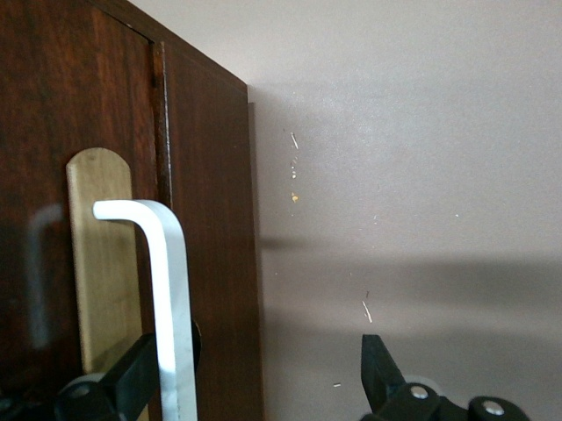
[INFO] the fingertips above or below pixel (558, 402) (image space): Above
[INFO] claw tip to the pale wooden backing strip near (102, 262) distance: 3.2 inches
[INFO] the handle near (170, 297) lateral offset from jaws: Left 1.2 inches
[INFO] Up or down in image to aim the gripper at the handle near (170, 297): Up
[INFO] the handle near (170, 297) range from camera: 4.8 inches
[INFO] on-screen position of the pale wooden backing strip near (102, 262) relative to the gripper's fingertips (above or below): Above
